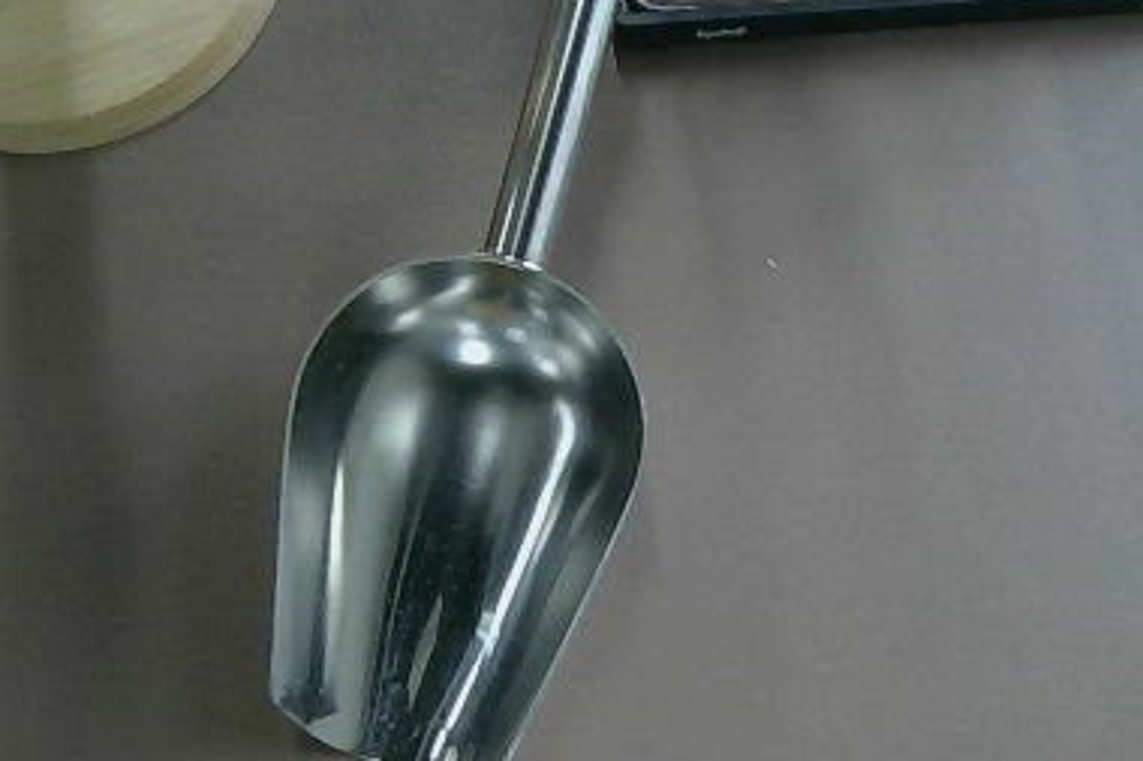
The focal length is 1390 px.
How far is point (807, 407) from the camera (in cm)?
42.8
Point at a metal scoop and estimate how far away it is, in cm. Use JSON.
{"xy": [464, 428], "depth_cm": 38.7}
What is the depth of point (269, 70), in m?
0.427
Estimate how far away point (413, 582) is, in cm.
38.7
